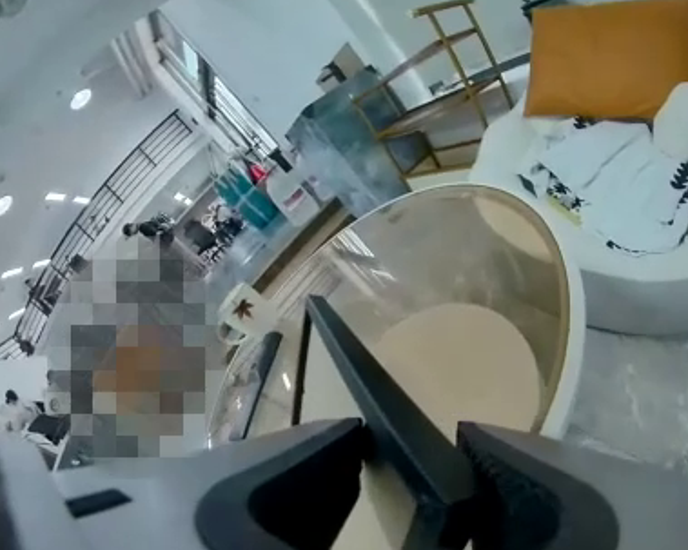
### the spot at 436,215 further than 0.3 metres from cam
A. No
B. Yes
B. Yes

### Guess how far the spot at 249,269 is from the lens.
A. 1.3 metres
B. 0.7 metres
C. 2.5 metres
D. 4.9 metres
C. 2.5 metres

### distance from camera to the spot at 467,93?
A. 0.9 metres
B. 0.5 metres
A. 0.9 metres

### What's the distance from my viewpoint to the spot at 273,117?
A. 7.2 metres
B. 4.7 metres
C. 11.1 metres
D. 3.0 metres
D. 3.0 metres

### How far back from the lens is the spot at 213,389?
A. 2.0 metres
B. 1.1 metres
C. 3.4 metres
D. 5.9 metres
A. 2.0 metres

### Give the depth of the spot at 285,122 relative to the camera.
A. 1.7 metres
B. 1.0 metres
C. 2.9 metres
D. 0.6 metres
C. 2.9 metres

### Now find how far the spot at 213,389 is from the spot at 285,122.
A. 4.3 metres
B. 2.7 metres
B. 2.7 metres

